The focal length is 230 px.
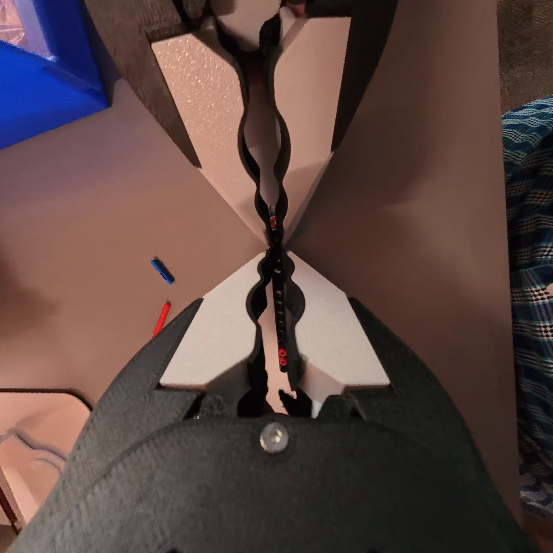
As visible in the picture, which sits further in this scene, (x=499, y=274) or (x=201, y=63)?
(x=499, y=274)

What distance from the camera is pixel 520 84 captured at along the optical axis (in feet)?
2.289

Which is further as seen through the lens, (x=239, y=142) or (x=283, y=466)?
(x=239, y=142)

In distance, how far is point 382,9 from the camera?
7.1 cm

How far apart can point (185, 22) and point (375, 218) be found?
13.2cm

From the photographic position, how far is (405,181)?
147mm

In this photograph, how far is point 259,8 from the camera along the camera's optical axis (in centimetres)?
8.1

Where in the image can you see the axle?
(161, 318)

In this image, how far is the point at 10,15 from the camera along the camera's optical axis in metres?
0.143

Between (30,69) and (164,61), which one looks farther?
(30,69)

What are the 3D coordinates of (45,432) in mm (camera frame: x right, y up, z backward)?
(-260, -175, -261)

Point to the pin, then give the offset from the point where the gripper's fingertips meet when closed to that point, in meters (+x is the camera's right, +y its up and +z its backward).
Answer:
(162, 271), offset (-0.093, -0.011, -0.037)

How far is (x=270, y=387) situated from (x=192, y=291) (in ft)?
0.341

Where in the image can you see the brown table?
(90, 209)

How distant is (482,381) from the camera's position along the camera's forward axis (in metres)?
0.164

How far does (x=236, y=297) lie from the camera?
0.094 metres

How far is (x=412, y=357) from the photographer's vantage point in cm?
7.0

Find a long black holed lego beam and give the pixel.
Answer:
[281, 311]

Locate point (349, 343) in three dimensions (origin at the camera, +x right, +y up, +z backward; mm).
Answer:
(24, -22, -75)

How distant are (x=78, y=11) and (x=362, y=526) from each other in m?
0.254

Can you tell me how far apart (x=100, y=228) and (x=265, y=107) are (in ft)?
0.534

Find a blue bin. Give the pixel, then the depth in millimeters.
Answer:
(45, 98), 145 millimeters
